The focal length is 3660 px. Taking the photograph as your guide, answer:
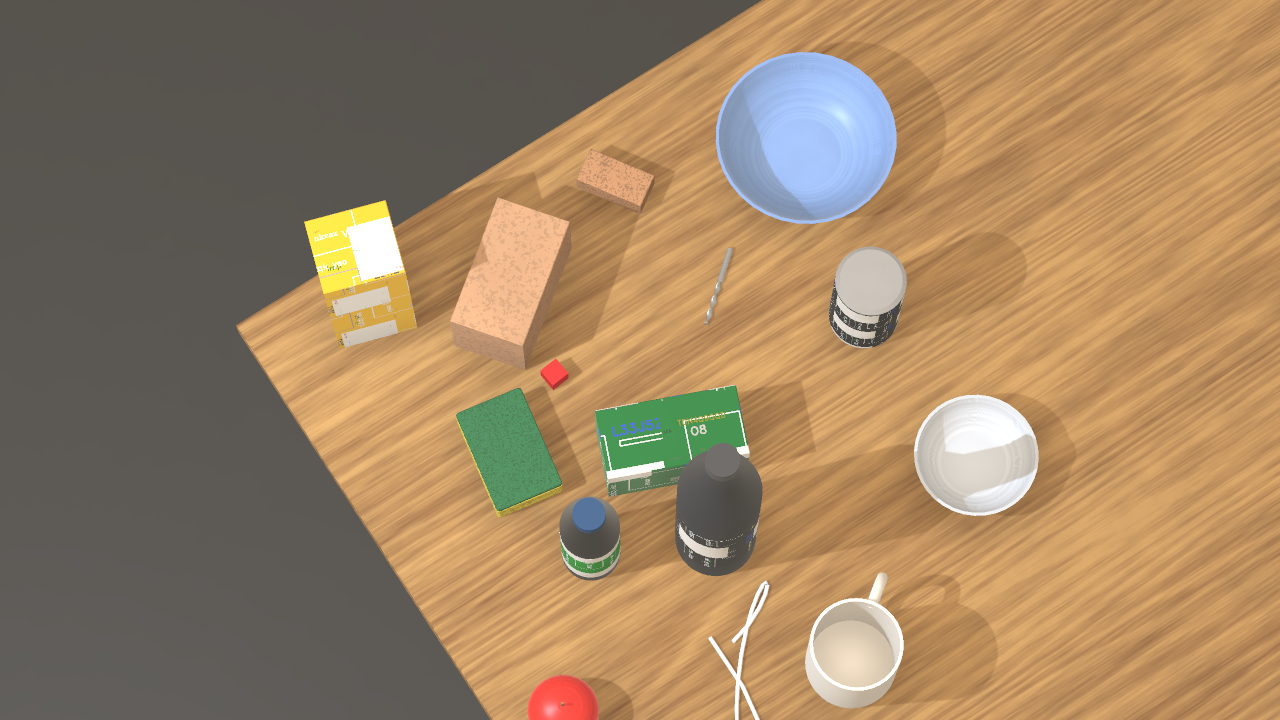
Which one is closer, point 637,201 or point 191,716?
point 637,201

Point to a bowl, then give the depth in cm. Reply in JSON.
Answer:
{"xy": [976, 455], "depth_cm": 343.9}

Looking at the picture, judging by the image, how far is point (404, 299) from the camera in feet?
11.076

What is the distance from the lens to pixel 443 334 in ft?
11.399

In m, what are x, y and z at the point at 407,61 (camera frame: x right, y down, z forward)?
(-0.287, -0.369, 4.521)

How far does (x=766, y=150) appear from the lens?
3.519 m

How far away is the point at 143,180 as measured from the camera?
4480 mm

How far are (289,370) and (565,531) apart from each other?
0.344m

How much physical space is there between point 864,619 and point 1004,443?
21.8 cm

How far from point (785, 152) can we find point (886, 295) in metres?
0.230

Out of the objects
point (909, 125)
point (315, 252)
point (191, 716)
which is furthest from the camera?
point (191, 716)

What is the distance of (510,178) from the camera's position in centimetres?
351.6

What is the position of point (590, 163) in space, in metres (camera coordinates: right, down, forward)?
(-0.047, -0.188, 3.492)

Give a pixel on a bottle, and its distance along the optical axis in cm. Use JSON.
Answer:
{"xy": [590, 538], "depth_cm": 328.5}

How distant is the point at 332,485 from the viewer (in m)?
4.379

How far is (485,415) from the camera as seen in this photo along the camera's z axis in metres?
3.421

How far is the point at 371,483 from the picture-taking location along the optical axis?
343.6cm

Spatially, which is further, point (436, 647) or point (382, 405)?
point (436, 647)

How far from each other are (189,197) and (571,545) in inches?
52.06
